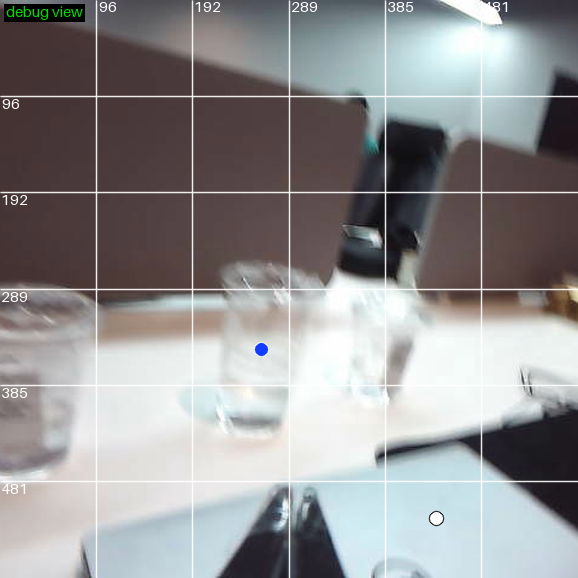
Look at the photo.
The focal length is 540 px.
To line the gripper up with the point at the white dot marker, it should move 71 millimeters right and 266 millimeters down.
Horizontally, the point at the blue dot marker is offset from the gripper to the left.
